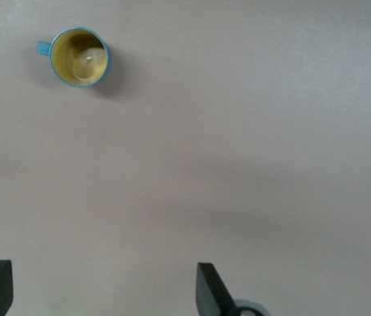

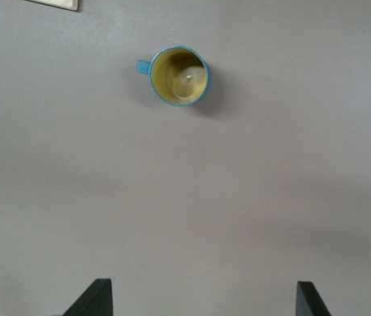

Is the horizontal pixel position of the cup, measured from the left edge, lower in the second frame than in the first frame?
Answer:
No.
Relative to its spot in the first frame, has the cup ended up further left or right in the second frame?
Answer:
Right.
